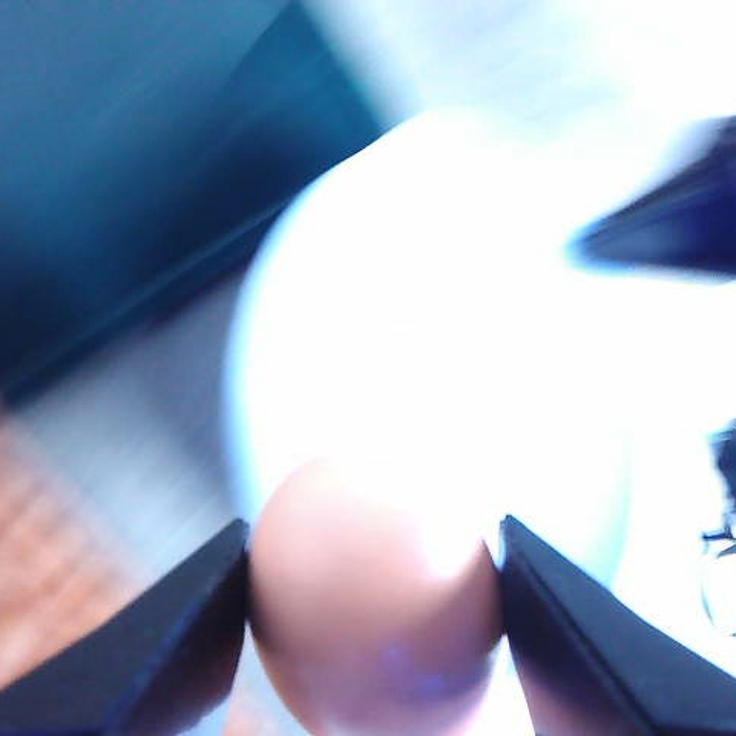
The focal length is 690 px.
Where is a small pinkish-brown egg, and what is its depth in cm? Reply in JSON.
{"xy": [376, 601], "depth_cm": 9.0}
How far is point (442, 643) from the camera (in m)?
0.092
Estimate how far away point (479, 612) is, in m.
0.098
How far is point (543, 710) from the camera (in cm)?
9.7
